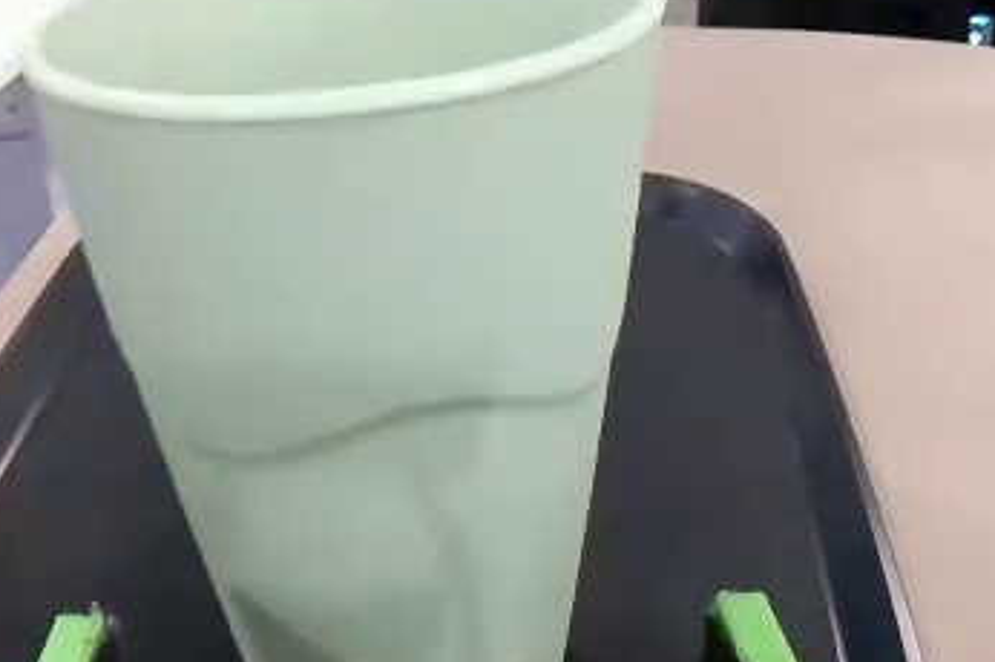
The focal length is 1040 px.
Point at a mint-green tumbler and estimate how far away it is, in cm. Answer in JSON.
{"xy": [346, 145], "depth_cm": 10.3}
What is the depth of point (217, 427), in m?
0.135
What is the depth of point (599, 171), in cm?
12.2
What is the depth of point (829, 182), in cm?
43.1
